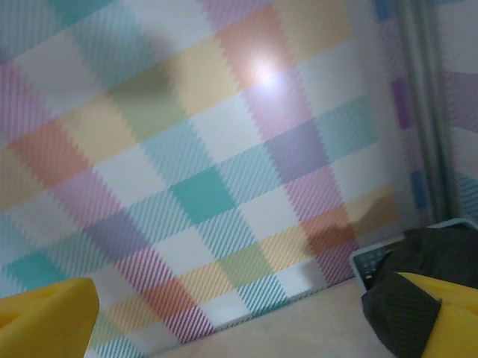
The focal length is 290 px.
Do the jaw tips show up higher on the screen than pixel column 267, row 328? Yes.
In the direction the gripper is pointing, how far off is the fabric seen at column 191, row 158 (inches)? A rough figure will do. 15 in.
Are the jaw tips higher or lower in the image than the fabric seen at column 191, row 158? Lower.
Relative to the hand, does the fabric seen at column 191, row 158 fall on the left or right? Left.
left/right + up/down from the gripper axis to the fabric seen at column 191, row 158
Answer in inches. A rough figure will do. Left: 3 in; down: 4 in.
